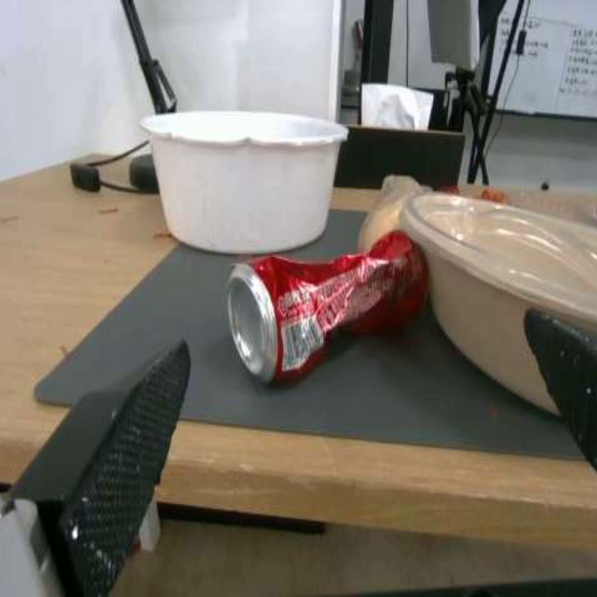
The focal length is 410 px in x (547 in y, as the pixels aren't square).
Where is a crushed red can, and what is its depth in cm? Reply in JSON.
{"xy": [321, 303], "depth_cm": 25.0}
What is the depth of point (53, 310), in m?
0.319
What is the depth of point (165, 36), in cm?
74.3
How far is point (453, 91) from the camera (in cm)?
216.5
